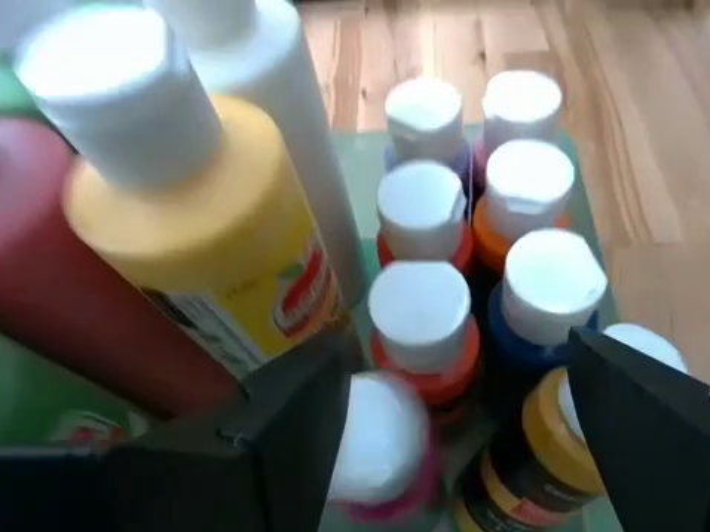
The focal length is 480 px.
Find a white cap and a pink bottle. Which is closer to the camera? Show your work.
White cap: pixel (556, 280), depth ≈ 12.7 cm
Pink bottle: pixel (24, 277), depth ≈ 10.4 cm
Compare the depths: 10.4 < 12.7
Answer: pink bottle
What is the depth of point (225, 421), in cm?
6.4
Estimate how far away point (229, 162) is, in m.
0.10
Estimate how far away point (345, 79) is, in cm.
33.6
